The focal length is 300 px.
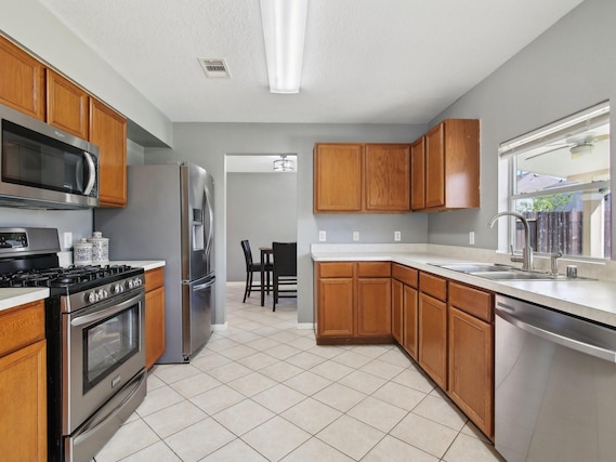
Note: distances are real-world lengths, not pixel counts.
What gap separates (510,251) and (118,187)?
316 centimetres

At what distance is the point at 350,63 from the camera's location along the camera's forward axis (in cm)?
232

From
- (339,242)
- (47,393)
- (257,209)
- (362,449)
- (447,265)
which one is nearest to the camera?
(47,393)

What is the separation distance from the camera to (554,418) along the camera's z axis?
1181 mm

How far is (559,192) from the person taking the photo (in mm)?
1971

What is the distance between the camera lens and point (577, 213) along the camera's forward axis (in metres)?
1.89

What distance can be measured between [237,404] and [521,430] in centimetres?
161

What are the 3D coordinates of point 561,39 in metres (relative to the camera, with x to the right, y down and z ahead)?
(1.54, -1.17, 1.83)

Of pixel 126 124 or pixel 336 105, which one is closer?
pixel 126 124

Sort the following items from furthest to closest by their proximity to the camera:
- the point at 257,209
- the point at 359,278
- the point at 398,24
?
the point at 257,209, the point at 359,278, the point at 398,24

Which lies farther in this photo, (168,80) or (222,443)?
(168,80)

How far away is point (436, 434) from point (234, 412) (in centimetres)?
124

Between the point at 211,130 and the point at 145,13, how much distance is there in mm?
1784

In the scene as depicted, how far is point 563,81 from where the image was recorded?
1.83 meters

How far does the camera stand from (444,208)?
2757 mm

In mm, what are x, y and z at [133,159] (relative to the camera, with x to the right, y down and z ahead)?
(-1948, -800, 3286)

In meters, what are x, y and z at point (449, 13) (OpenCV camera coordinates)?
(0.85, -1.30, 1.79)

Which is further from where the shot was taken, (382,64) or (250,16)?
(382,64)

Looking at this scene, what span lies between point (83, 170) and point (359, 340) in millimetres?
2765

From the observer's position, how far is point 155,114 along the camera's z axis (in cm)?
306

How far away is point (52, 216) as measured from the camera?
2.10 metres

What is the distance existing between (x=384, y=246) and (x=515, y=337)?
2.29 metres

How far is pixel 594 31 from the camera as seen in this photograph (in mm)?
1627
